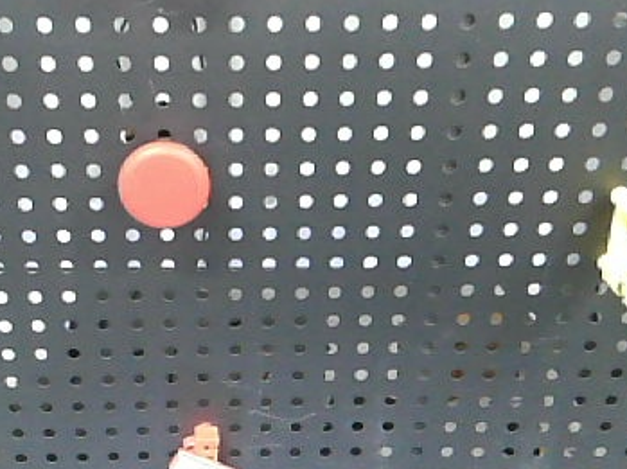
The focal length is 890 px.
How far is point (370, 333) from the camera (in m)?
0.43
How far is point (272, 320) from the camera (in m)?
0.43
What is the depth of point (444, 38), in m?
0.37
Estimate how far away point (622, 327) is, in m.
0.44
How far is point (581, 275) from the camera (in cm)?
42.4
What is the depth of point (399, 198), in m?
0.40
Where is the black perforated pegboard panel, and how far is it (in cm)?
(61, 265), 41.0 cm
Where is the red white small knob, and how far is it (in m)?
(198, 462), 0.448 m
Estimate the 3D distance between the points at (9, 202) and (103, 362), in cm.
9.2
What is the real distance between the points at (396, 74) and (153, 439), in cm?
21.7
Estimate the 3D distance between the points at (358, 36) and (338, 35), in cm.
0.8
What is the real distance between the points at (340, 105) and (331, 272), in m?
0.08
